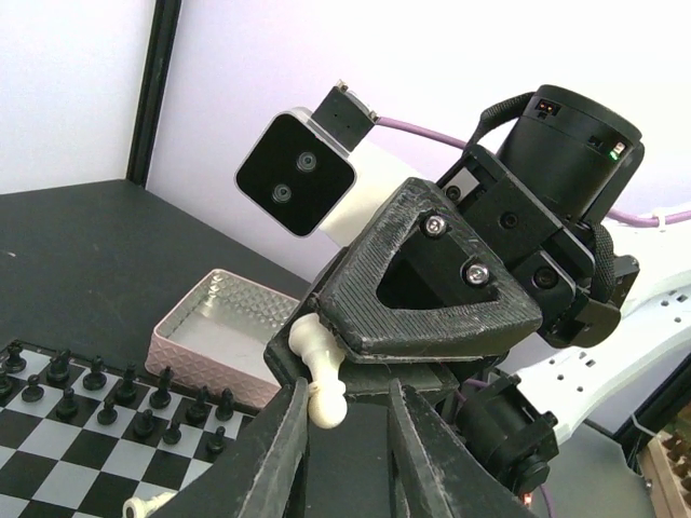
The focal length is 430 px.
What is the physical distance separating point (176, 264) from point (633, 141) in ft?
1.969

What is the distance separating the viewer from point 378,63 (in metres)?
0.657

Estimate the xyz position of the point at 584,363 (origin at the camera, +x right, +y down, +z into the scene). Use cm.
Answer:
(21.9, 9.4, 38.8)

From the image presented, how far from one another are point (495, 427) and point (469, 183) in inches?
11.75

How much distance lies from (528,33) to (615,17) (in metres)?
0.105

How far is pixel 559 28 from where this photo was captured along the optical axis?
0.567 m

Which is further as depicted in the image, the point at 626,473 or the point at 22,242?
the point at 626,473

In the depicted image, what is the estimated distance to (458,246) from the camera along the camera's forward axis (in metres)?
0.139

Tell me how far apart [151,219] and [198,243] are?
0.095 meters

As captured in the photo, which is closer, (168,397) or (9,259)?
(168,397)

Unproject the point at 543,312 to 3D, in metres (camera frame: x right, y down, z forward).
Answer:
(0.066, 0.017, 0.141)

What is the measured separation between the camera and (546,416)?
0.369 metres

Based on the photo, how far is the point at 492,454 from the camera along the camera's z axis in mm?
377

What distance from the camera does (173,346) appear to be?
0.431 m

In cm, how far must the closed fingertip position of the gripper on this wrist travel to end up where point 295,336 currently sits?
2.1

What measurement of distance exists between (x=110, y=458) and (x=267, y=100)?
1.974 ft

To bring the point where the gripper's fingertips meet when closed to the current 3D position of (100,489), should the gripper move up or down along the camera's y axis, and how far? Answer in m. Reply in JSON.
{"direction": "down", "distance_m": 0.140}

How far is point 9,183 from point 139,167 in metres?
0.237

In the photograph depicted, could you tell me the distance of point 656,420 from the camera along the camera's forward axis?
64.6 centimetres

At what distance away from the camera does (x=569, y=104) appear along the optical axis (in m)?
0.191

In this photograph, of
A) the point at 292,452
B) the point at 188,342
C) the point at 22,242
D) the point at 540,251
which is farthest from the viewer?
the point at 22,242

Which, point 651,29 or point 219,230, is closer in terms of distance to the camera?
point 651,29

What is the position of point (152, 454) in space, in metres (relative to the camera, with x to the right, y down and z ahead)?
(-0.165, 0.164, 0.356)

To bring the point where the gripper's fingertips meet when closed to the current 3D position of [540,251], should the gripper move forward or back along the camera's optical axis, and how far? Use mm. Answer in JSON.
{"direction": "forward", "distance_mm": 47}

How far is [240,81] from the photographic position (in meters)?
0.745

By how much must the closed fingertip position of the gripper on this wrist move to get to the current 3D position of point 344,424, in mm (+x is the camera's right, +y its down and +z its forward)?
(-3, 156, 395)

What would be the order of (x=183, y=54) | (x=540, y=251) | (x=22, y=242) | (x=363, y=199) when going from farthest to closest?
(x=183, y=54), (x=22, y=242), (x=363, y=199), (x=540, y=251)
